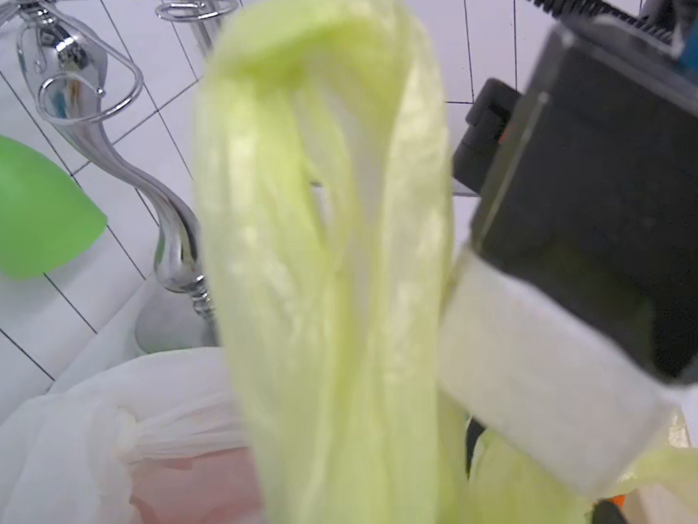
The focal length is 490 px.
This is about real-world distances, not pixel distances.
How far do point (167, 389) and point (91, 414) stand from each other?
4.3 centimetres

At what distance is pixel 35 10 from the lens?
1.279 feet

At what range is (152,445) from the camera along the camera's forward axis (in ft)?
1.213

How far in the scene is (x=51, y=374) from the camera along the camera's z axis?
59.5 cm

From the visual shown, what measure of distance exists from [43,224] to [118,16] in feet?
0.822

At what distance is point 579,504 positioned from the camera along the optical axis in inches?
2.53

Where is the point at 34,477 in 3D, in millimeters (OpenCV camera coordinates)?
(-167, 112, 338)

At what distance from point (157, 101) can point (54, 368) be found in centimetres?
29.5

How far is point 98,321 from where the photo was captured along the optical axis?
2.078 feet

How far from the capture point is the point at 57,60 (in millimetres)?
405

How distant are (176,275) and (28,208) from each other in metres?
0.115

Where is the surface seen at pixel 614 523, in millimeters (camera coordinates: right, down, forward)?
(41, 39, 70)

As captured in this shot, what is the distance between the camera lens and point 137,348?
0.584 m

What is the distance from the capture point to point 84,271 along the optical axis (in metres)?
0.614

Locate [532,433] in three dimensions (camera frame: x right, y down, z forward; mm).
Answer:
(23, 20, 59)

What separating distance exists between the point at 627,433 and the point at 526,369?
0.044 feet

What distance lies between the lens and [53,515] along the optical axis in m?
0.328

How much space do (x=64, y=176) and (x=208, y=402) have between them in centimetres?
24.1
